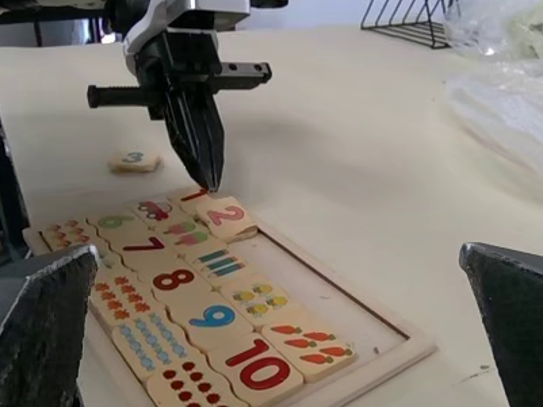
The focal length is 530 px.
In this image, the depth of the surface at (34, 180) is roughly 375 millimeters.
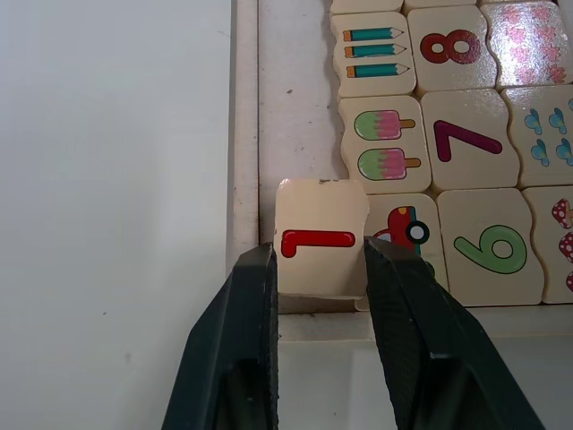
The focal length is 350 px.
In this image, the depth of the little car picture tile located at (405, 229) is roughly 110 millimeters.
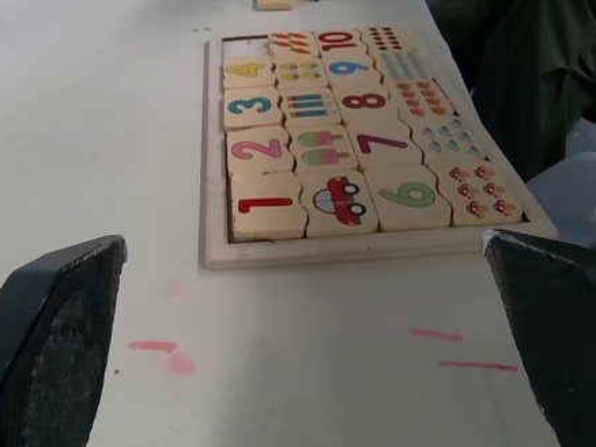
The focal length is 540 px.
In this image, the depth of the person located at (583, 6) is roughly 891 millimeters.
